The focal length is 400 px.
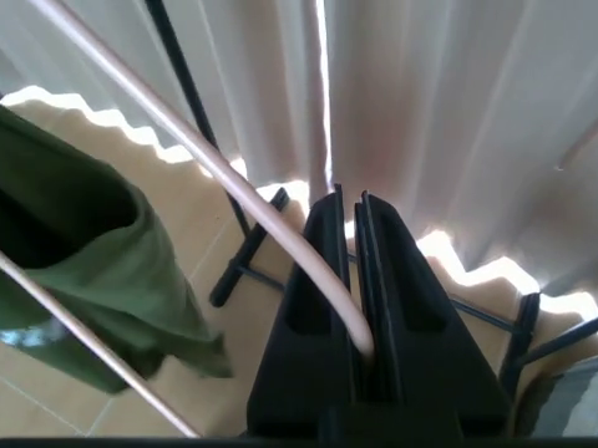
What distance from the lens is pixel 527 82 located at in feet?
1.91

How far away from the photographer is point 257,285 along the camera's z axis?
1088mm

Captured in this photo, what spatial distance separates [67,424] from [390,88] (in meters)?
1.06

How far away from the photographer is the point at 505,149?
72.5 cm

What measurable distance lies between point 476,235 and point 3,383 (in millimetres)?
1252

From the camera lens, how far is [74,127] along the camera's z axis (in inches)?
52.91

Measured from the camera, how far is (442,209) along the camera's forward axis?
0.94 metres

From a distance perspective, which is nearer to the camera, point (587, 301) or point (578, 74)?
point (578, 74)

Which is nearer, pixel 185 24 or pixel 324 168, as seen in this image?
pixel 185 24

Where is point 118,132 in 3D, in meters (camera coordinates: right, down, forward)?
(-0.564, -0.288, 1.305)

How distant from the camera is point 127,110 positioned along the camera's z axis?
3.880ft

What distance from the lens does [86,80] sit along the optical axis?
1.11 m

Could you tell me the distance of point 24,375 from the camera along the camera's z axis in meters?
1.06

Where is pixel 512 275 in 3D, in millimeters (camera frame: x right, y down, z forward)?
(552, 134, 1013)

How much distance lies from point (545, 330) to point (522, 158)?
467mm

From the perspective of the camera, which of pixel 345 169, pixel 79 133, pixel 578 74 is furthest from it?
pixel 79 133

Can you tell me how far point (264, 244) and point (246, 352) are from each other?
29.4cm

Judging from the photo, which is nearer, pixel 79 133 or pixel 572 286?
pixel 572 286

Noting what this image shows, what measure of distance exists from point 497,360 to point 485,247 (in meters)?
0.28

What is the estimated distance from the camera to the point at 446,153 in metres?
0.78

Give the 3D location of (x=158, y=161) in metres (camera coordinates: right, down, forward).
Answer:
(-0.438, -0.197, 1.301)

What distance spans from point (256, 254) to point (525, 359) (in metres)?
0.71

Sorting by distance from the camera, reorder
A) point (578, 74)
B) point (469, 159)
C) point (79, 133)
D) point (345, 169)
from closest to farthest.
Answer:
1. point (578, 74)
2. point (469, 159)
3. point (345, 169)
4. point (79, 133)
